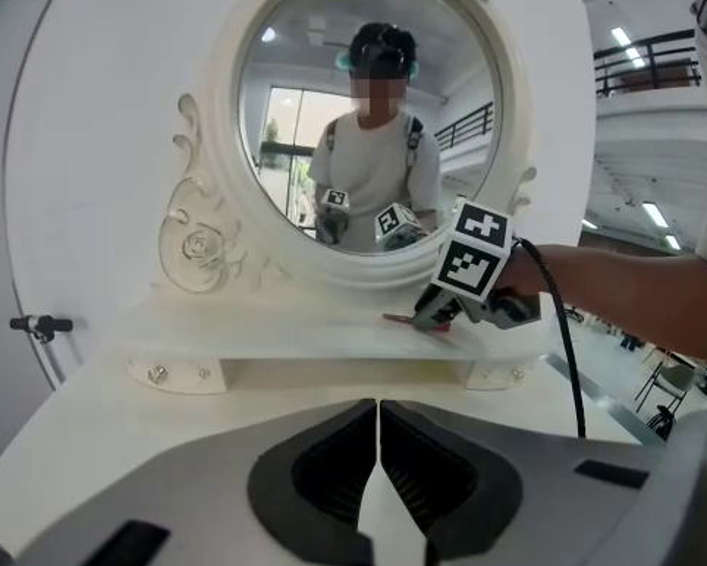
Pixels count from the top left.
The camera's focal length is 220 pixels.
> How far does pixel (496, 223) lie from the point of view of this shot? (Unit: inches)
about 7.8 inches
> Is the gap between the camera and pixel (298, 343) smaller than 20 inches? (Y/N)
Y
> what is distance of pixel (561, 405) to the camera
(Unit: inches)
about 11.2 inches
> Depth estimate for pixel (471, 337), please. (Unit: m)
about 0.340 meters
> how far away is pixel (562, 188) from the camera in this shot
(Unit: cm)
about 38.0 centimeters
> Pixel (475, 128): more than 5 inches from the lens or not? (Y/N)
Y
